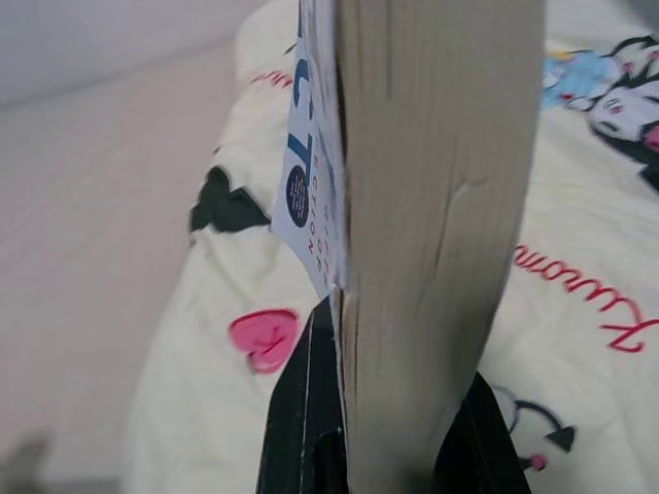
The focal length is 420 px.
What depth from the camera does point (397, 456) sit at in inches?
2.44

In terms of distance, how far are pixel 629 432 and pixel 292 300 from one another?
0.294 m

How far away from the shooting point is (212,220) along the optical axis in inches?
20.54

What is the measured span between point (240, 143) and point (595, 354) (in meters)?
0.530

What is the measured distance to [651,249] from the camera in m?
0.363

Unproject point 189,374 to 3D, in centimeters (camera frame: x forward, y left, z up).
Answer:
(39.2, 13.2, -12.6)

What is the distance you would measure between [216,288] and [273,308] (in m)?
0.069

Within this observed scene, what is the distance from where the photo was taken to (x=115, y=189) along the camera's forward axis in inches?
31.41

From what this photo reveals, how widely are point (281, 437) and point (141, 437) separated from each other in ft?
1.237

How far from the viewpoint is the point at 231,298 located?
0.437 meters

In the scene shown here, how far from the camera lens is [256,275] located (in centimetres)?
45.8

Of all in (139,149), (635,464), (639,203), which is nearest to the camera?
(635,464)

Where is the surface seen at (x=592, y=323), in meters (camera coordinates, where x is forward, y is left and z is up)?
(0.335, -0.213, -0.067)

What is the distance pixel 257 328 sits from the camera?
0.412m

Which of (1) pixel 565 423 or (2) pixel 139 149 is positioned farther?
(2) pixel 139 149

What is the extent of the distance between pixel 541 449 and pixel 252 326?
26.4 cm

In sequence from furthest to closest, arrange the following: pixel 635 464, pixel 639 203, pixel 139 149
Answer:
pixel 139 149
pixel 639 203
pixel 635 464

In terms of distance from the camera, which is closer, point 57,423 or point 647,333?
point 647,333

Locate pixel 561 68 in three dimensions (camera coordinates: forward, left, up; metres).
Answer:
(0.533, -0.299, 0.223)

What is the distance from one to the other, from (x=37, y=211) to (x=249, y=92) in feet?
1.627

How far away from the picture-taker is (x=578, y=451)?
0.944 feet

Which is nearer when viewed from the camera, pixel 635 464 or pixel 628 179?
pixel 635 464

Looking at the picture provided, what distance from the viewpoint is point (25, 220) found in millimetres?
822
